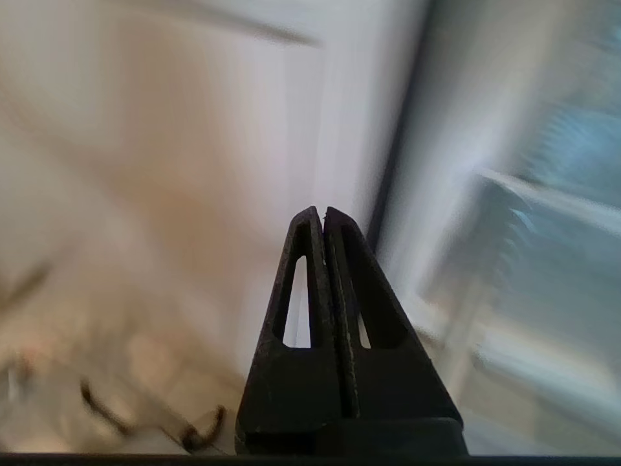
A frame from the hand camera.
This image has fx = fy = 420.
- Identify whichever of the spot at column 620, row 344 and the spot at column 381, row 81 lies farther from the camera.
- The farther one is the spot at column 620, row 344.
- I need to know: is the spot at column 44, row 48 nearer the camera than the spot at column 539, row 230 is?
- nope
- The spot at column 44, row 48 and the spot at column 620, row 344: distance?
- Estimated: 66.9 cm.
- What's the camera depth reading for the spot at column 518, row 215?
- Somewhere near 34.2 cm.
